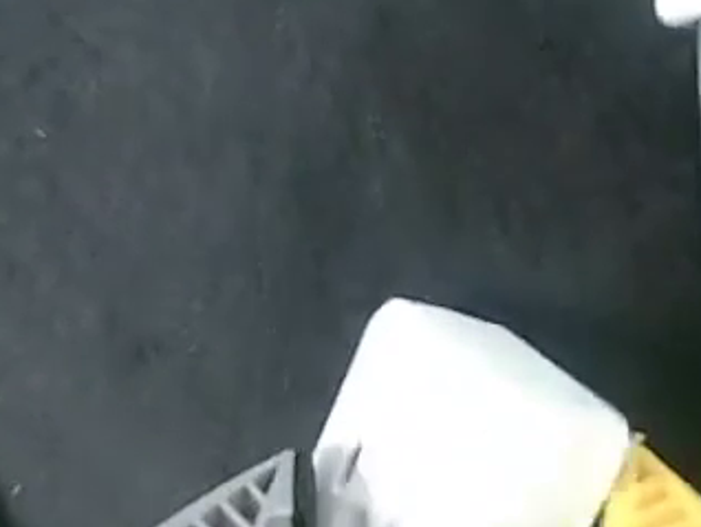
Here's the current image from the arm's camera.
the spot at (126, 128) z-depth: 0.135 metres
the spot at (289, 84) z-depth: 0.129 metres
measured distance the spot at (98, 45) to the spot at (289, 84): 0.027 metres
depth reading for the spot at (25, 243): 0.139 metres
